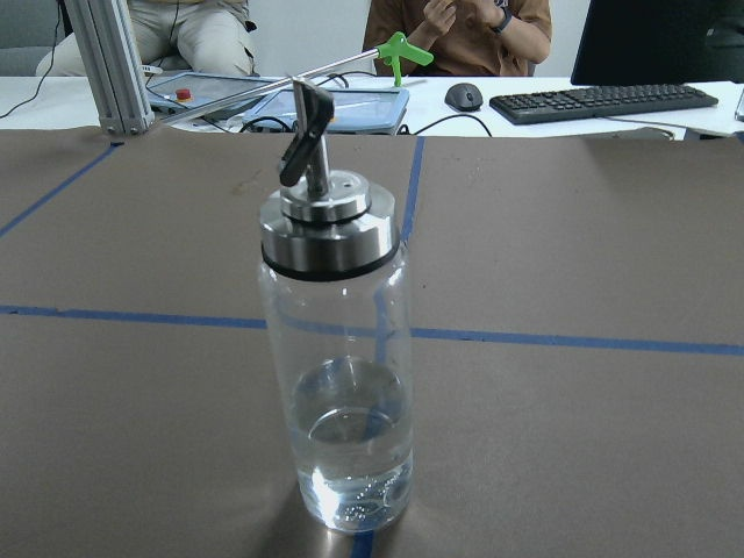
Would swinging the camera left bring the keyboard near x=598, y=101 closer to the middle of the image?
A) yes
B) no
B
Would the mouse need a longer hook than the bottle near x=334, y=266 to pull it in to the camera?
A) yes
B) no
A
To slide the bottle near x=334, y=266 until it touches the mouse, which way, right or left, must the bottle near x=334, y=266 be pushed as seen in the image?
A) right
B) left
A
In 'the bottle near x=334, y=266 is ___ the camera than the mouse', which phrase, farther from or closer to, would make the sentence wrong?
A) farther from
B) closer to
A
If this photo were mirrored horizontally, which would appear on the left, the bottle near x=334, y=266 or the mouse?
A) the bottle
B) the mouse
B
